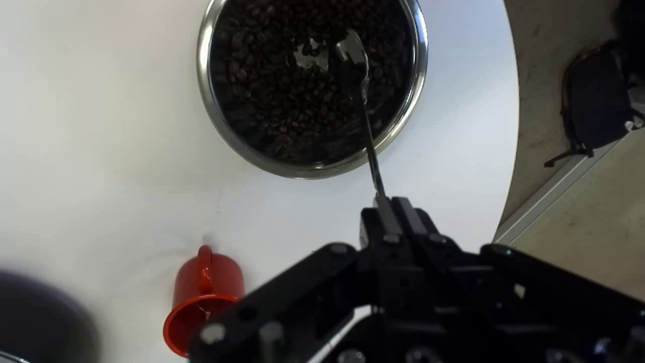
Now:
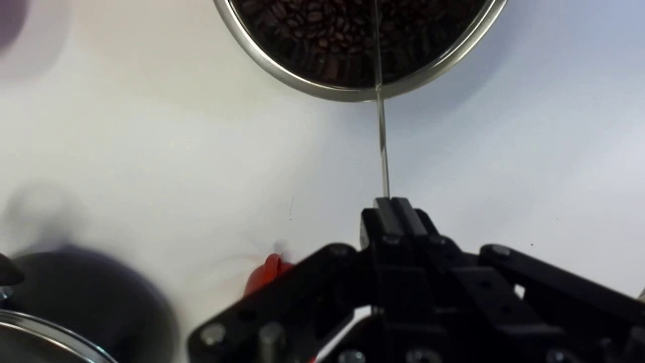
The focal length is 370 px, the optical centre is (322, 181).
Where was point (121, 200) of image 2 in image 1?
[31, 208]
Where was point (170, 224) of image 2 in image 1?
[90, 229]
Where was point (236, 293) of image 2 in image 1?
[165, 289]
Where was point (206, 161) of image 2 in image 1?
[130, 162]
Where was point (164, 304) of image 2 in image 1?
[83, 315]
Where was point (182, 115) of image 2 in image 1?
[102, 117]
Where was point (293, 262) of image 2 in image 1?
[221, 253]
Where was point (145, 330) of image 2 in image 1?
[70, 340]
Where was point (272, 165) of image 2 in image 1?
[198, 163]
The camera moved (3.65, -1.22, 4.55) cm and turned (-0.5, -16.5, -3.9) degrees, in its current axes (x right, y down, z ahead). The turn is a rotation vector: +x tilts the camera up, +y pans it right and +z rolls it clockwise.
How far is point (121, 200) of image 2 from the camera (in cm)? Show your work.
In image 1: (31, 208)
Lens distortion: small
With the camera's turn undone = (31, 208) rotated by (0.5, 16.5, 3.9) degrees = (174, 187)
Disparity in x = 174 - 121 = 53 px
Pixels from centre = 174 - 322 = -148 px
Depth = (focal length * move right - pixels from centre * move ahead) / disparity = (370 * 3.65 - (-148) * 4.55) / 53 = (1350.5 - (-673.4)) / 53 = 2023.9 / 53 = 38.2 cm
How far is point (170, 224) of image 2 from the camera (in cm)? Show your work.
In image 1: (90, 229)
Lens distortion: small
With the camera's turn undone = (90, 229) rotated by (0.5, 16.5, 3.9) degrees = (217, 209)
Disparity in x = 217 - 170 = 47 px
Pixels from centre = 217 - 322 = -105 px
Depth = (focal length * move right - pixels from centre * move ahead) / disparity = (370 * 3.65 - (-105) * 4.55) / 47 = (1350.5 - (-477.75)) / 47 = 1828.25 / 47 = 38.9 cm
